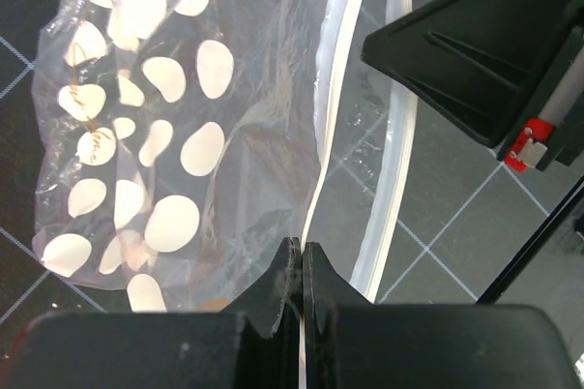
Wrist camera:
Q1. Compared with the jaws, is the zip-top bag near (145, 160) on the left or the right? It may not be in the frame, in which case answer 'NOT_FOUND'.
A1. Left, as far as I can tell.

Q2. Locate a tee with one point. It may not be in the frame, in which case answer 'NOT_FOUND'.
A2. NOT_FOUND

